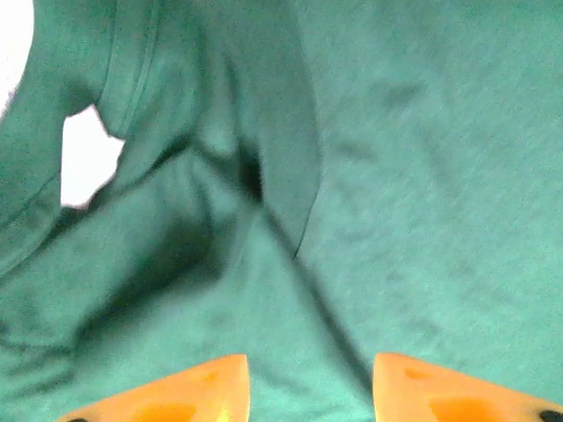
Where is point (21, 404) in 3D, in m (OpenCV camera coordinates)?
(-0.111, 0.083, 0.177)

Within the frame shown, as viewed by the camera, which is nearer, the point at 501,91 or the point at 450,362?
the point at 501,91

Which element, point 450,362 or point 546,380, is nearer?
point 450,362

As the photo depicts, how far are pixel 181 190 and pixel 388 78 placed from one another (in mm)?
89

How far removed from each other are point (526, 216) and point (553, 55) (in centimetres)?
8.5

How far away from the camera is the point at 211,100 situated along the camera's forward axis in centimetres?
14.1

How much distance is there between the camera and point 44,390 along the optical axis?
177 millimetres

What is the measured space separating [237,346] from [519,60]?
18.2 centimetres

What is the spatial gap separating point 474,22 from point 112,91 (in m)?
0.14

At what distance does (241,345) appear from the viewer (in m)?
0.20

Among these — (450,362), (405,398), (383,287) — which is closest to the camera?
(405,398)

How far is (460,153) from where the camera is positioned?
0.18m

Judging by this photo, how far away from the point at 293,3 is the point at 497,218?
0.501 feet

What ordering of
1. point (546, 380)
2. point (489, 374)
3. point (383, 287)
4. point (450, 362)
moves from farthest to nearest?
1. point (546, 380)
2. point (489, 374)
3. point (450, 362)
4. point (383, 287)

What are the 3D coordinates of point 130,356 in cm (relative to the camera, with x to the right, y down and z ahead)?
(-6.7, 6.5, 18.1)

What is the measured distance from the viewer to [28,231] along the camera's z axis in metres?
0.14

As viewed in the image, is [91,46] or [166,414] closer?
[166,414]

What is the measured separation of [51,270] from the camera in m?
0.15

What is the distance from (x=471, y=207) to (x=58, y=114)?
0.18m

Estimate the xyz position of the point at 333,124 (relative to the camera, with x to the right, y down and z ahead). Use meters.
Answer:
(0.020, -0.033, 0.158)

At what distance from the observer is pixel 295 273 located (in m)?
0.19

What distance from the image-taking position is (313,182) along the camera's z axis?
0.17 m

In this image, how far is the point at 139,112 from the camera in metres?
0.14
